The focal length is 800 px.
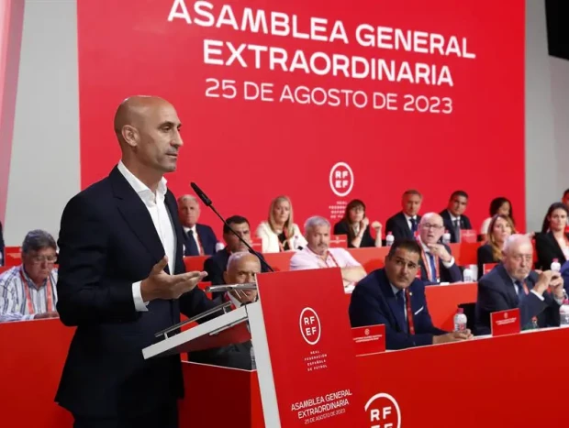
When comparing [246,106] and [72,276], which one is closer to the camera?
[72,276]

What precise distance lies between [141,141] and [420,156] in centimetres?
825

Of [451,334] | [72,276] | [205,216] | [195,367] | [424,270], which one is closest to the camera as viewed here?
[72,276]

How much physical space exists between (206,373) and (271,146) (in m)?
6.44

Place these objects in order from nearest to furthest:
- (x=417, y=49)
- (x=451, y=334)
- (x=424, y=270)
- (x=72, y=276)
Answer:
(x=72, y=276) → (x=451, y=334) → (x=424, y=270) → (x=417, y=49)

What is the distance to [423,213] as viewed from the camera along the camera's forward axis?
32.4 ft

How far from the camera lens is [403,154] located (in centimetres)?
986

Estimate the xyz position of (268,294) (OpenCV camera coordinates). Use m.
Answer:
(-0.04, 0.19, 1.88)

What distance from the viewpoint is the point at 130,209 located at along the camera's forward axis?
79.3 inches

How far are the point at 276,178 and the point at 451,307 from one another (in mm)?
4117

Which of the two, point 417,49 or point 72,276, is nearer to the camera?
point 72,276

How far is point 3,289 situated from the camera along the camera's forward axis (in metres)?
4.45

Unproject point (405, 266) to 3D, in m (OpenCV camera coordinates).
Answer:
(0.61, 0.27, 4.08)

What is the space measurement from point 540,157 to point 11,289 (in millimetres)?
8733

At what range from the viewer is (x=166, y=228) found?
212 centimetres

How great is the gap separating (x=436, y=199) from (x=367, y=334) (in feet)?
24.6

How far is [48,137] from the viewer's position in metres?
7.46

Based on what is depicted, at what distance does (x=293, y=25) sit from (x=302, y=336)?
24.2 ft

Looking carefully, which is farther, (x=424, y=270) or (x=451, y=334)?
(x=424, y=270)

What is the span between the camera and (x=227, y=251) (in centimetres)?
587

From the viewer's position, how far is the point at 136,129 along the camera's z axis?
204 centimetres

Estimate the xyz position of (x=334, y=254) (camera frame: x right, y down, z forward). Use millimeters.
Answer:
(392, 316, 6281)

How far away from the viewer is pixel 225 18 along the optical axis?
8445mm
